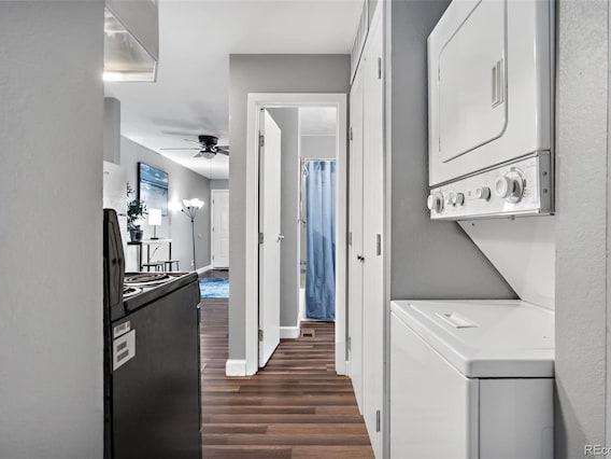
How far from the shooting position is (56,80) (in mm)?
667

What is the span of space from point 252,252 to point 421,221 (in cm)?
179

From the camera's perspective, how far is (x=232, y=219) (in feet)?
10.2

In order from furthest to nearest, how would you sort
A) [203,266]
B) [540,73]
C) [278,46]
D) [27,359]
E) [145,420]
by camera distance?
[203,266] > [278,46] > [145,420] > [540,73] > [27,359]

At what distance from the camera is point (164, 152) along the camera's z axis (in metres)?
7.77

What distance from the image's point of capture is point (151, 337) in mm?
1245

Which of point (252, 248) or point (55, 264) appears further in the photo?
point (252, 248)

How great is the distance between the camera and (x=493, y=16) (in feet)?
3.44

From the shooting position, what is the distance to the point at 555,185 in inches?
33.9

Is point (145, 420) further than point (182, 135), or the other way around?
point (182, 135)

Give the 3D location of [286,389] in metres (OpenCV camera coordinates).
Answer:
(-0.13, 1.08, 2.83)

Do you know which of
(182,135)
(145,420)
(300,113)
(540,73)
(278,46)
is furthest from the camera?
(182,135)

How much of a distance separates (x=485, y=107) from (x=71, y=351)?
3.53 ft

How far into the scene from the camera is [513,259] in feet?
4.27

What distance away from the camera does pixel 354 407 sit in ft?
8.30

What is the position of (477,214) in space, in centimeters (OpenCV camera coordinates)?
(47, -4, 115)

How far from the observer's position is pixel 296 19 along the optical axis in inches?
104

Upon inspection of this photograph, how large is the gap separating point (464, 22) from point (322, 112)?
11.8ft

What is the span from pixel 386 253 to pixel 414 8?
3.02 ft

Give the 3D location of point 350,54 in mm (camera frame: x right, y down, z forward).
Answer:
(333, -1302, 3114)

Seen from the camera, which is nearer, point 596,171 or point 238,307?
point 596,171

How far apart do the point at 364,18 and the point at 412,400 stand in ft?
6.84

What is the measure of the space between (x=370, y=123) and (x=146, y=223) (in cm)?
600
